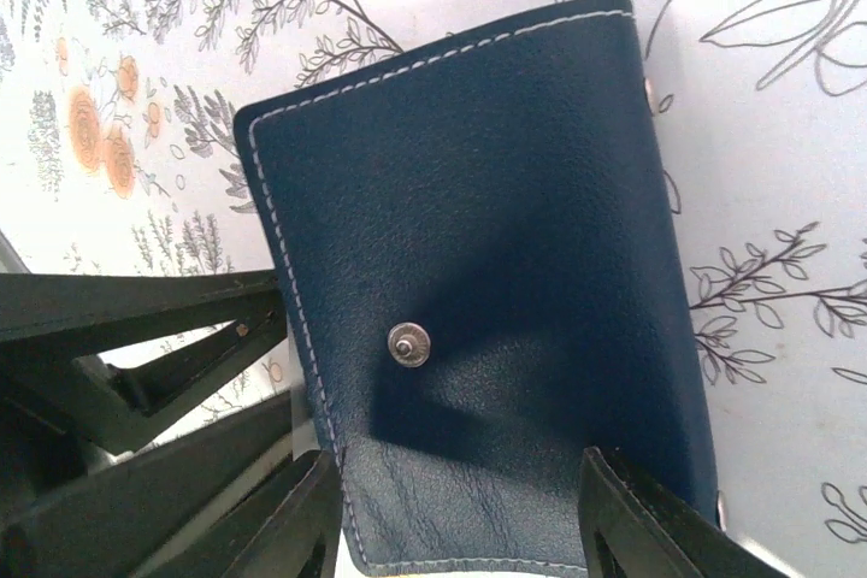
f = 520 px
If I drag the orange rose at [83, 117] straight toward the wallet, which way does it move in the image, left or right?
right

Sorting detections by x ascending, would the orange rose at [83, 117] come before or after an object sitting exactly at the image centre?
before

If the camera's view of one object were obstructed by the other after lining them up, which would be getting obstructed, the orange rose at [83, 117] or the round metal stud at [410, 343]?
the orange rose

Reading the picture downward from its upper edge, which comes last, the round metal stud or the wallet?
the round metal stud

Consider two claims. First: the round metal stud is farther from the lens than the orange rose at [83, 117]. Second: the orange rose at [83, 117] is farther from the lens than the round metal stud. Which one is wrong, the first claim or the second claim?
the first claim

